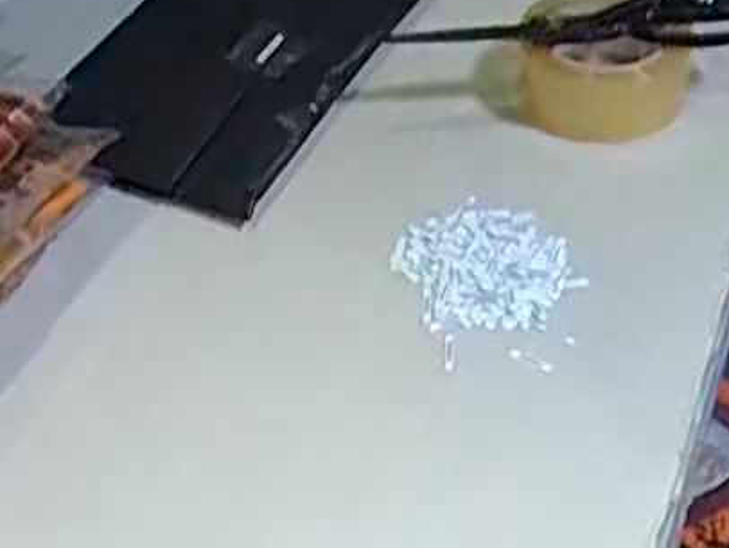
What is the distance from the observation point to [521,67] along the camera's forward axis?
715 millimetres

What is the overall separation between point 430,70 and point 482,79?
0.036 meters

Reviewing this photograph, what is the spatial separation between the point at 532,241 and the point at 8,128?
0.297 meters

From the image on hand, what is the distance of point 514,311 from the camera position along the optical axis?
0.607 metres

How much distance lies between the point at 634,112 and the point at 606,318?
0.199 meters

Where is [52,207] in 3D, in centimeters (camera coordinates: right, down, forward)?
(-18.1, -3.8, 65.5)

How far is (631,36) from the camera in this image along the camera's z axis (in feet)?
2.301

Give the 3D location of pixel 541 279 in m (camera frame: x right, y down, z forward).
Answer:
(0.104, 0.003, 0.616)

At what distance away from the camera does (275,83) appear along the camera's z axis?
77.8 centimetres

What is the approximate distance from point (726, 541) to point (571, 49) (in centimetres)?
41.7

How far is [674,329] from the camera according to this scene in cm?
57.5

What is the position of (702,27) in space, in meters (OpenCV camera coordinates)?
(0.222, -0.160, 0.694)

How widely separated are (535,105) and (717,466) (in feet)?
1.177

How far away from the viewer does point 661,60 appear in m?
0.698

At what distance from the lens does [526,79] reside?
2.359ft

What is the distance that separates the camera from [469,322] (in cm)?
60.7

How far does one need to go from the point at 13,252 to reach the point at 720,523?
1.898ft

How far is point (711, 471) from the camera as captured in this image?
87.3 cm
